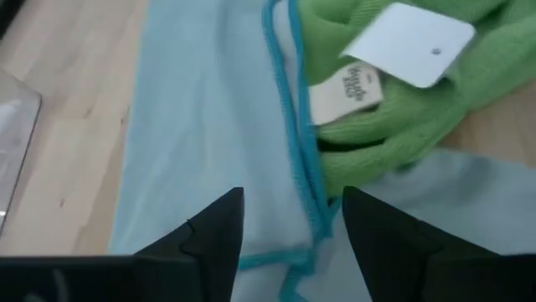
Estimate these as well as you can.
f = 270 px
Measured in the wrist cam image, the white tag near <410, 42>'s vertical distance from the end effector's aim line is 6.1 cm up.
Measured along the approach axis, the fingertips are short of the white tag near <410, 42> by 4.3 cm.
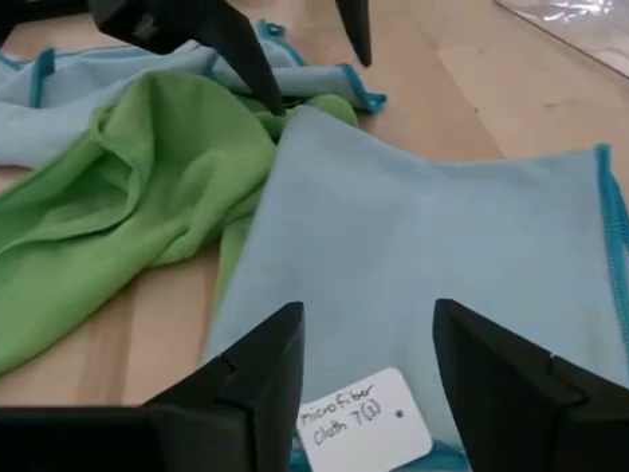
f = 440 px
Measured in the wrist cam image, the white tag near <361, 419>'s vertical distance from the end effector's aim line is 7.7 cm down.
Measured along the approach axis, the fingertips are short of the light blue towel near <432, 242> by 13.0 cm.
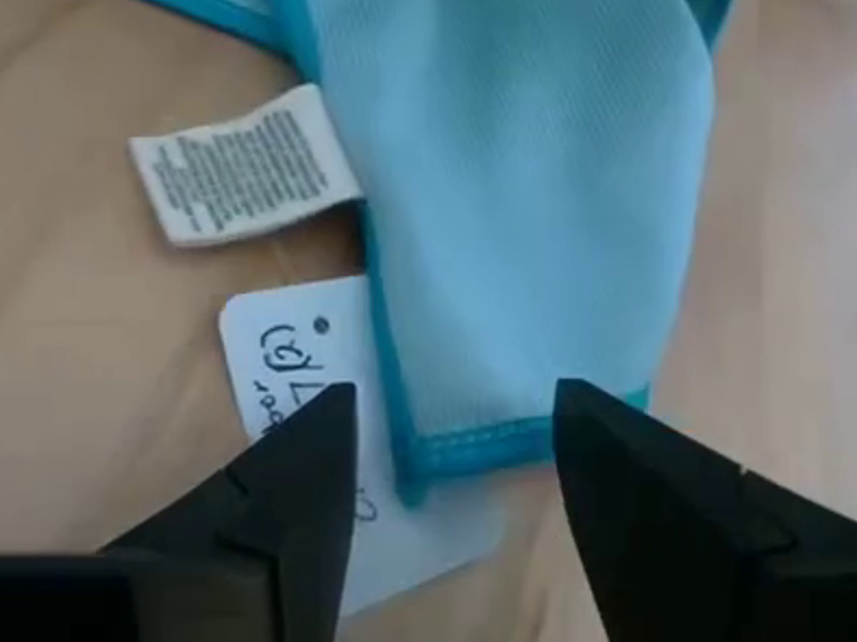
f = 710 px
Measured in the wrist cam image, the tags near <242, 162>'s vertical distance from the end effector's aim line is 3.4 cm up.
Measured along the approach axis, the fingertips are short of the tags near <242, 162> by 2.1 cm.
